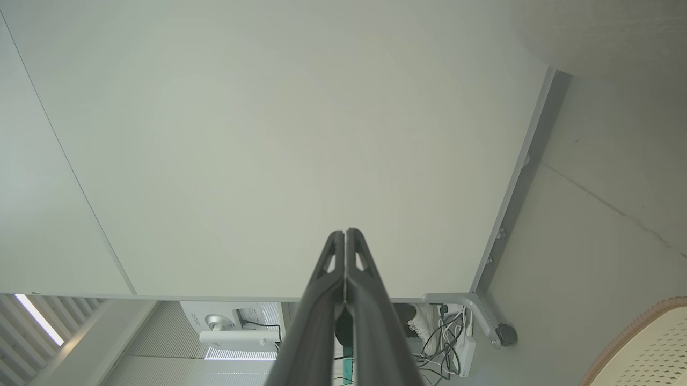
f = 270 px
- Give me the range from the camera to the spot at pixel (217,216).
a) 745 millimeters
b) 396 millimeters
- a
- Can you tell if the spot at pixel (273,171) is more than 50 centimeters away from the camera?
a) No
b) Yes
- b
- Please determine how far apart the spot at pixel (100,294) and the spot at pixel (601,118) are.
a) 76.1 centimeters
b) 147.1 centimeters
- b
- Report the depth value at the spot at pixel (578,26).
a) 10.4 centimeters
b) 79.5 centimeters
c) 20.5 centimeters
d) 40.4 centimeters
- c
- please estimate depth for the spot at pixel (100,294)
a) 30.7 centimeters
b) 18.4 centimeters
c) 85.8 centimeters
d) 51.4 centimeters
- c
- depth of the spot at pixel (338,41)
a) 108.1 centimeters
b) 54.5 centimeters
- b
